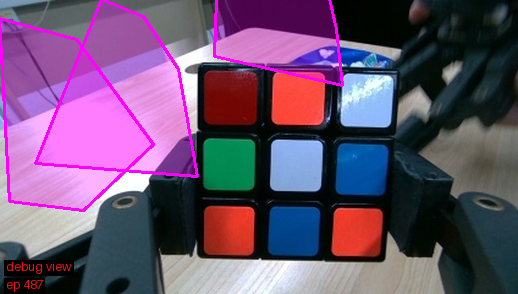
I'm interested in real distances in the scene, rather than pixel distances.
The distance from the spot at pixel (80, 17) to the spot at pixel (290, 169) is 1614 millimeters.
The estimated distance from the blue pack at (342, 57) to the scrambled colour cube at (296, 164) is 307 millimeters.
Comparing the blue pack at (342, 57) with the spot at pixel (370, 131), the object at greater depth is the blue pack at (342, 57).
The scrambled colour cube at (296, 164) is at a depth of 79 millimeters.
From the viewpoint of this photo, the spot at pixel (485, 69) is 160 millimeters away.
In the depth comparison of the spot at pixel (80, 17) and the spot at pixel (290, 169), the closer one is the spot at pixel (290, 169).
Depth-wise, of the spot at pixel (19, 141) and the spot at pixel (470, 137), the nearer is the spot at pixel (470, 137).
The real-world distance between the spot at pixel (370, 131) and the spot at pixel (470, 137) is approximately 272 millimeters.
